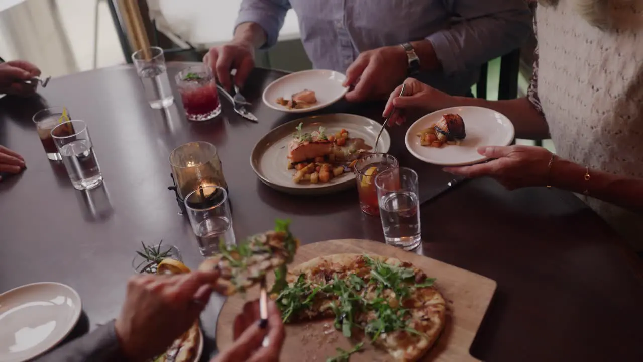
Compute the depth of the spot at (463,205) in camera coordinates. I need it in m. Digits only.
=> 1.5
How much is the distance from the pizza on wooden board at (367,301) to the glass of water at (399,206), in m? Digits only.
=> 0.2
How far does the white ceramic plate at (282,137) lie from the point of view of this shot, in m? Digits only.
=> 1.8
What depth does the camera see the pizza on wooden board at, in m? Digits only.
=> 1.3
